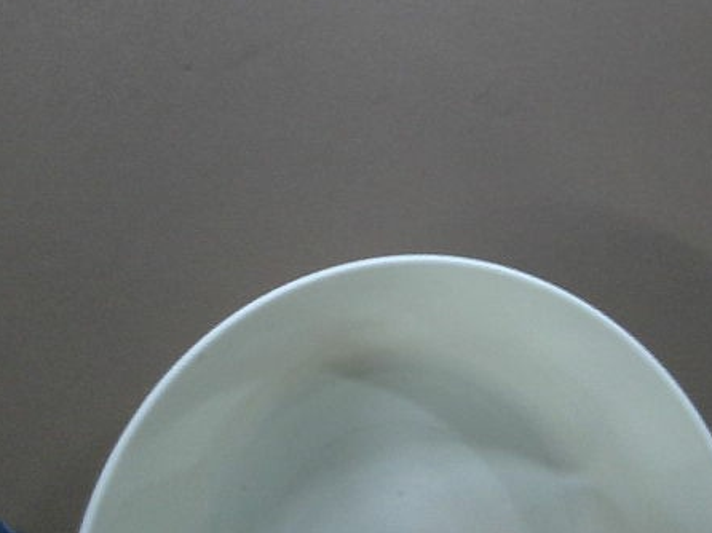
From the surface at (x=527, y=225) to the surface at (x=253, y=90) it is 8.1 cm.
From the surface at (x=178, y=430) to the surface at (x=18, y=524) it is 5.3 cm.
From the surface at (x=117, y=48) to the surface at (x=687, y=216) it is 16.0 cm.
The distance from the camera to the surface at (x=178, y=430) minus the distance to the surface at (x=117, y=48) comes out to -5.0 cm.
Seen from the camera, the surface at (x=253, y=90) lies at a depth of 19.7 cm.
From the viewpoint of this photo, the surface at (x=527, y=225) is 19.5 cm away.
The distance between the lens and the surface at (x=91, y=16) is 19.8 cm.
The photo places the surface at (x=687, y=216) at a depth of 20.0 cm.
